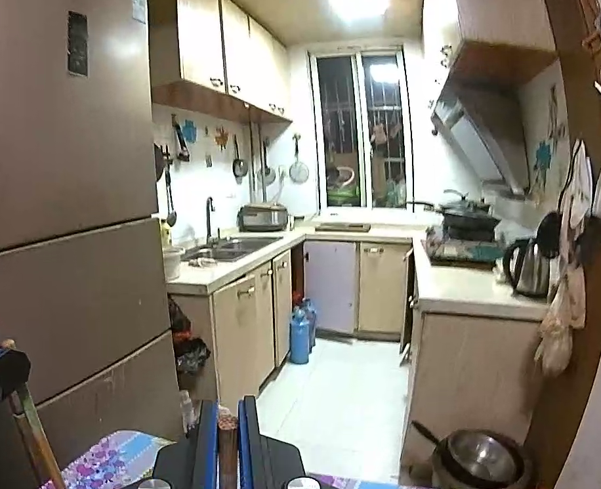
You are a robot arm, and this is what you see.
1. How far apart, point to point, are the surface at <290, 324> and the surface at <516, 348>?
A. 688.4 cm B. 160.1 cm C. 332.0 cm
B
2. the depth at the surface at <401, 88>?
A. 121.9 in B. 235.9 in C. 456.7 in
A
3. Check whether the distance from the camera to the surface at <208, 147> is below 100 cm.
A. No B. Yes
A
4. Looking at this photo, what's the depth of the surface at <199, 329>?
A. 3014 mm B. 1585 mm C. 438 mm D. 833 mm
B
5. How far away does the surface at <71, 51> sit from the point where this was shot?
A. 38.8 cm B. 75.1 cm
B
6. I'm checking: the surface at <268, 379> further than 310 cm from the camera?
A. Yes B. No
B
